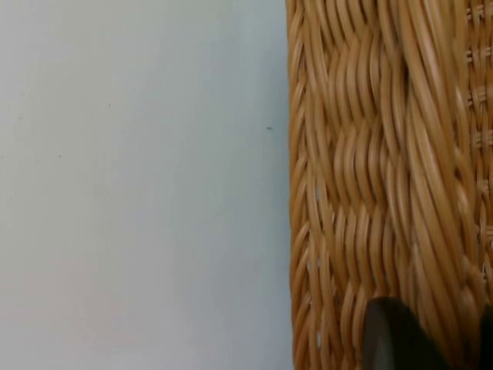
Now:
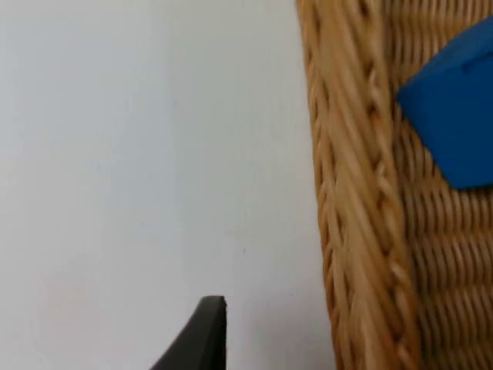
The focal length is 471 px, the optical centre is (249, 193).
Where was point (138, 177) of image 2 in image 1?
out of view
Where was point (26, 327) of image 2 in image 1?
out of view
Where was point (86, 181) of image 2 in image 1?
out of view
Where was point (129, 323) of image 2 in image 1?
out of view
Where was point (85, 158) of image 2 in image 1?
out of view
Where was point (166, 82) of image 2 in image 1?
out of view
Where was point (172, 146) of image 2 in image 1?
out of view
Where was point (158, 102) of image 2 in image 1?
out of view
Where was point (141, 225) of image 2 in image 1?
out of view
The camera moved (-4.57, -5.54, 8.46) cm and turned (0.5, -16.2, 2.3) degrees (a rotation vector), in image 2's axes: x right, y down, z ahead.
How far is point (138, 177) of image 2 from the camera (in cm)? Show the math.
In image 1: out of view, so can't triangulate
Estimated depth ≈ 17.7 cm
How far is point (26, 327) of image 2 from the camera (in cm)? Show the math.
In image 1: out of view, so can't triangulate
Estimated depth ≈ 15.9 cm
